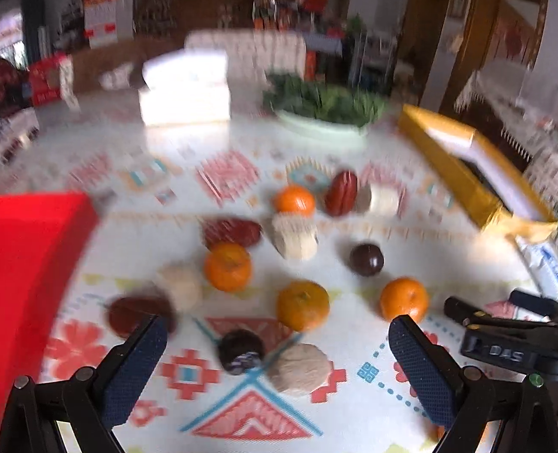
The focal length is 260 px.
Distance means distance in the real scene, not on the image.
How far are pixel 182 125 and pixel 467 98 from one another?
6.064 feet

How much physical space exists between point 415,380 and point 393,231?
189mm

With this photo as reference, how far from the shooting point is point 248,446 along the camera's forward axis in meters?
0.108

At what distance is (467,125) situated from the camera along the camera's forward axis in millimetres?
1340

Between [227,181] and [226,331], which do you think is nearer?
[226,331]

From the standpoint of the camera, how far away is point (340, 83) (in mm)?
3495

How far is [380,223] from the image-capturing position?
0.250 m

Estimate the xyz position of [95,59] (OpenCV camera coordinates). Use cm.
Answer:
(-63.7, -59.5, 61.3)

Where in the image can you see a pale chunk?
[299, 369]

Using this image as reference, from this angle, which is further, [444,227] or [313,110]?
[313,110]

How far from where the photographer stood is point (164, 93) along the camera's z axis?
13.02 inches

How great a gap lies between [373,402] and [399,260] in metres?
0.128

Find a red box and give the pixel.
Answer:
[1, 276]

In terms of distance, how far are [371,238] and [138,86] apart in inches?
26.00

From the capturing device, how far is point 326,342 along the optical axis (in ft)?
0.527

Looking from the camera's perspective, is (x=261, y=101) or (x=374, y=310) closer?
(x=374, y=310)

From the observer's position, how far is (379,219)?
0.835 feet

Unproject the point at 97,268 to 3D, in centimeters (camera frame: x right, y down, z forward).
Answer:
(-14.8, 3.3, 17.6)

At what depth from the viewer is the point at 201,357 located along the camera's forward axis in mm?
144
